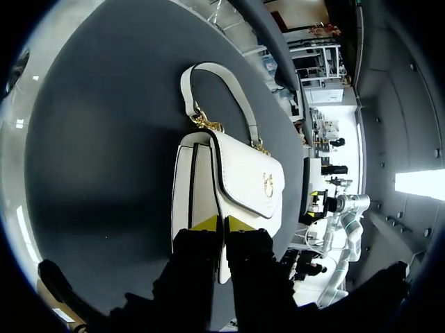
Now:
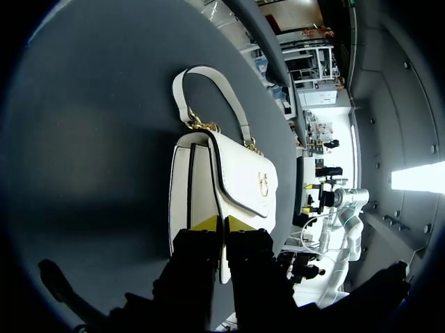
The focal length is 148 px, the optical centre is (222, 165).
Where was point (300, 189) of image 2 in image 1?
[306, 188]
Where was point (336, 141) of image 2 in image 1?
[342, 139]
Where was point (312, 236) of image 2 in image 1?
[317, 234]
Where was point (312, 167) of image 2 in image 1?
[318, 168]
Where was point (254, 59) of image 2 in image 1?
[261, 57]
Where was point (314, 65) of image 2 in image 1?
[321, 63]
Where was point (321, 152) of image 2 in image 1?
[327, 150]
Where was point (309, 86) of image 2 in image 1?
[316, 84]
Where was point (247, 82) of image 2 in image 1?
[265, 104]
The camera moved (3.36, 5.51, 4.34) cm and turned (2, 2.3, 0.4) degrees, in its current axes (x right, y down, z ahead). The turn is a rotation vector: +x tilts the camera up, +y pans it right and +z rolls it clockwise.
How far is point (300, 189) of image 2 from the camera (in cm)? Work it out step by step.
Same point in image 1: (306, 188)
Lens distortion: too large to triangulate
Depth by eye ≈ 155.1 cm
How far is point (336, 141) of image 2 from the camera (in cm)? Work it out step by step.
Same point in image 1: (342, 139)
Lens distortion: too large to triangulate
Depth by eye ≈ 392.0 cm
